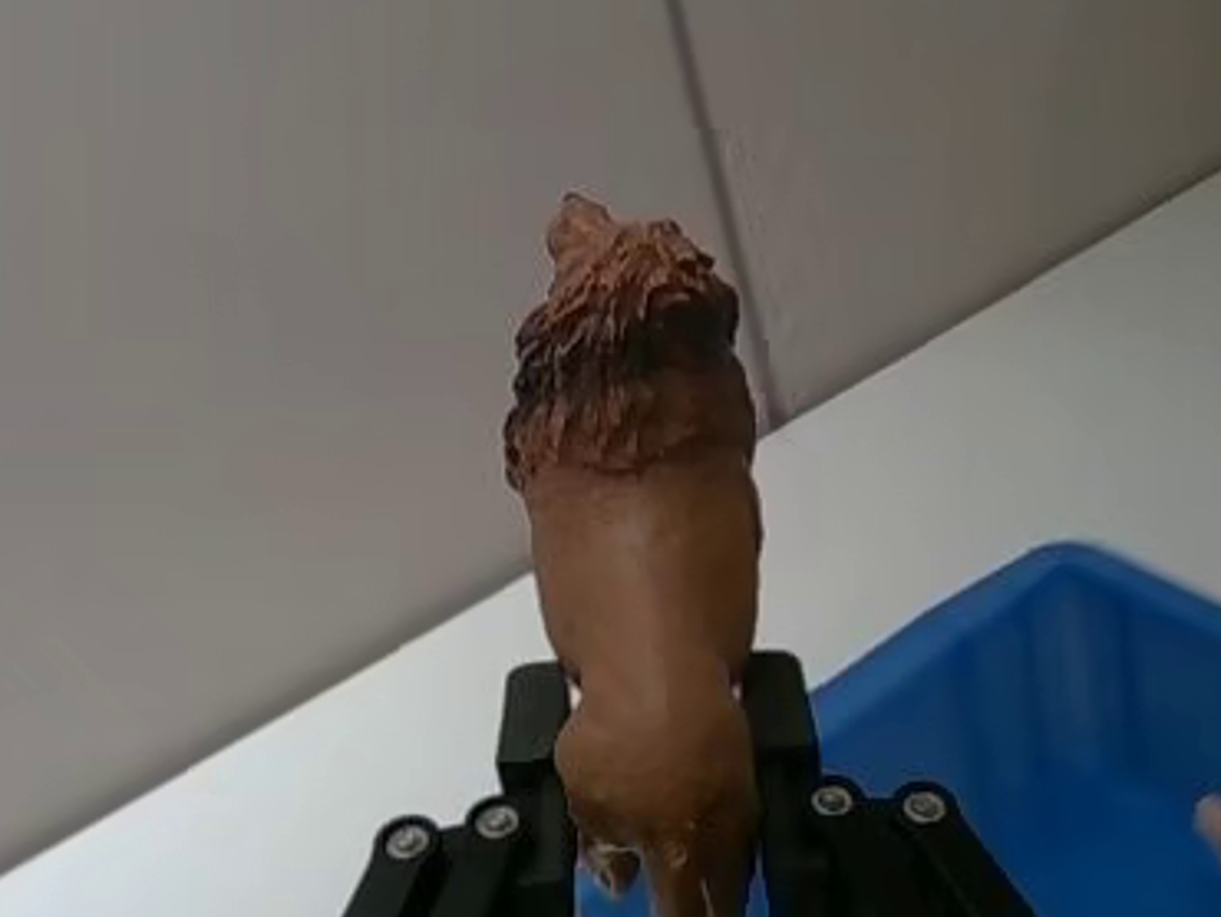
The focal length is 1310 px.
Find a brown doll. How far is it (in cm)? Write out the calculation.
Location: (641, 552)
Endpoints: (535, 589), (756, 575)
Size in pixels = sqrt((756 - 535)^2 + (589 - 575)^2) = 221 px
True size ≈ 2.9 cm
Distance from the camera = focal length * true size / size in pixels = 1310 * 2.9 / 221 = 17.2 cm
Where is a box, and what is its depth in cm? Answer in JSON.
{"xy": [1041, 651], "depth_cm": 35.4}
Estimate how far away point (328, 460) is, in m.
0.497
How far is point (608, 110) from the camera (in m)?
0.537
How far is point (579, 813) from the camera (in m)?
0.159
